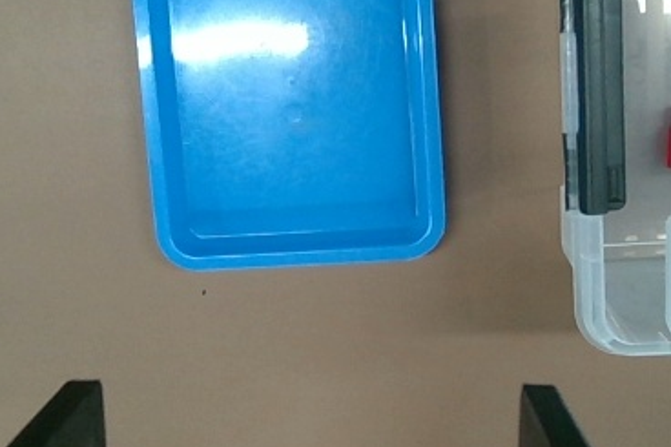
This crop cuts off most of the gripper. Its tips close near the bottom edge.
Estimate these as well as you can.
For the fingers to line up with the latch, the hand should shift seventeen centimetres right.
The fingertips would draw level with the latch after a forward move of thirty-one centimetres.
